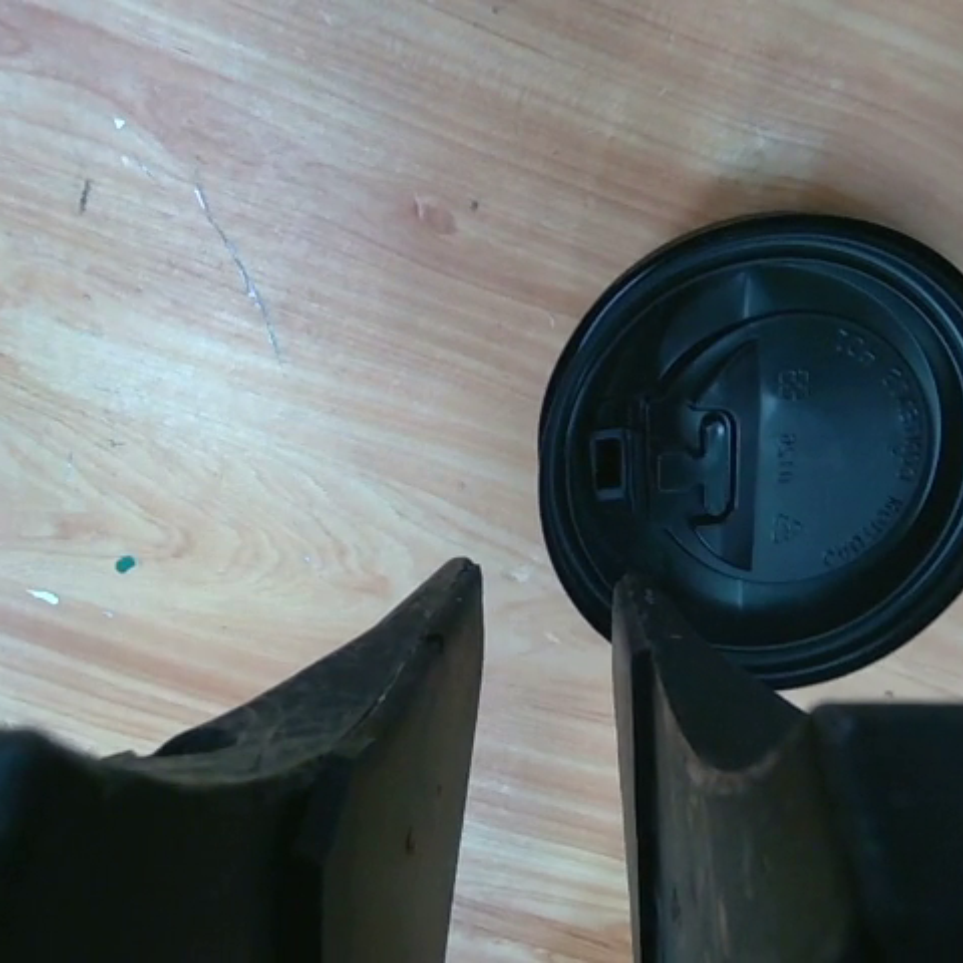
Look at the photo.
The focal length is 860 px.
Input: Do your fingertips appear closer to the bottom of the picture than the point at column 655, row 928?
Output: No.
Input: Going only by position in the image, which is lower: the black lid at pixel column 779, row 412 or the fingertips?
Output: The fingertips.
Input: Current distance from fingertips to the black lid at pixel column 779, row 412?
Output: Approximately 59 millimeters.
